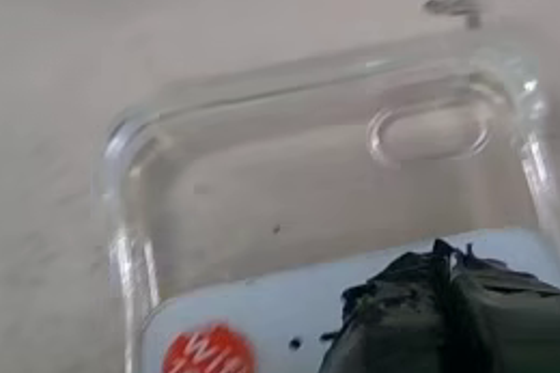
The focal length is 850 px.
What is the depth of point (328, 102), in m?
0.11
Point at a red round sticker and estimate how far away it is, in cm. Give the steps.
Position in the image: (210, 363)
Edge pixels: (163, 371), (253, 353)
Size in the image = sqrt((253 - 163)^2 + (371 - 353)^2) = 92 px
Actual size ≈ 1.0 cm
Distance = focal length * actual size / size in the image = 850 * 1.0 / 92 = 9.2 cm
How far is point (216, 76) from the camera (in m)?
0.12
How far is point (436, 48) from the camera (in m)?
0.12
